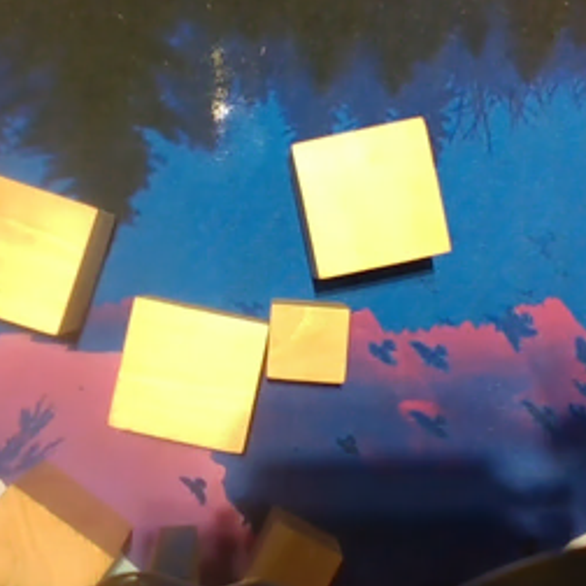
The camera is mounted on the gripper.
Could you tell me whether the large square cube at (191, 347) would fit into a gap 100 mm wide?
Yes.
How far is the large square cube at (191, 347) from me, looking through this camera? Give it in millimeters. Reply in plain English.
Approximately 379 mm.
